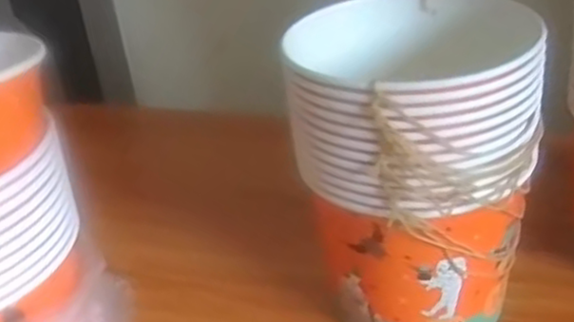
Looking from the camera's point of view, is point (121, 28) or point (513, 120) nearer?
point (513, 120)

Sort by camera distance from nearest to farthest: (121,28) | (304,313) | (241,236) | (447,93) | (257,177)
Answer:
(447,93), (304,313), (241,236), (257,177), (121,28)

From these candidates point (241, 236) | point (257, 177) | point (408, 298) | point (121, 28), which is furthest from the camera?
point (121, 28)

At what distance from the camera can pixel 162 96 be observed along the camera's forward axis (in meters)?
1.20

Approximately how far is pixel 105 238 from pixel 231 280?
123 millimetres

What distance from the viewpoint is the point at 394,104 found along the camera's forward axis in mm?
398

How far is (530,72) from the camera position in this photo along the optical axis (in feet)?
1.37

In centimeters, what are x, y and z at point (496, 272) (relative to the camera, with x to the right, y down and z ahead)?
(14.5, 7.7, 49.2)

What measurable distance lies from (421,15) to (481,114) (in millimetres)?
143

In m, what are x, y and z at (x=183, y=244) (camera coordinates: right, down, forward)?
(-0.097, 0.078, 0.676)

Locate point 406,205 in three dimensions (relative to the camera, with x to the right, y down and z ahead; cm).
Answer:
(7.2, 2.7, 43.2)

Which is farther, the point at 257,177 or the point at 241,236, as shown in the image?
the point at 257,177

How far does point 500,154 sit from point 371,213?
0.09m

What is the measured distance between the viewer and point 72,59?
1.17m

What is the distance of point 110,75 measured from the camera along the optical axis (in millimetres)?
1159

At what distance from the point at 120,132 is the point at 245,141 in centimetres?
14.9

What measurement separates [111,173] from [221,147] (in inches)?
5.41

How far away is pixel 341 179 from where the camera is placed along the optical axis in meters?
0.44

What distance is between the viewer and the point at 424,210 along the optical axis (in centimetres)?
42.9

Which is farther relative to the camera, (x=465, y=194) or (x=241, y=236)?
(x=241, y=236)

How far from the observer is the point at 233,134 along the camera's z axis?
891 millimetres

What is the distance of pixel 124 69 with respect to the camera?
1165 mm

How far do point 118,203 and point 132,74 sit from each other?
49.4 cm
